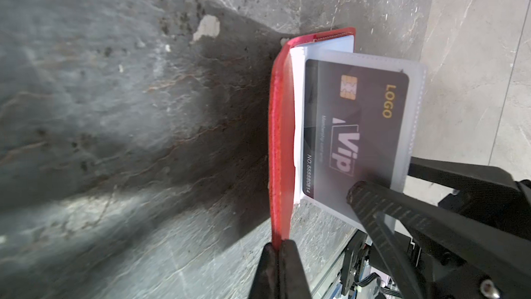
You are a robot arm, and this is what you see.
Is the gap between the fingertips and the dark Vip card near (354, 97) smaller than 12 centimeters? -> Yes
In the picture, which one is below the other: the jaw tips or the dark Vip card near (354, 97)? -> The jaw tips
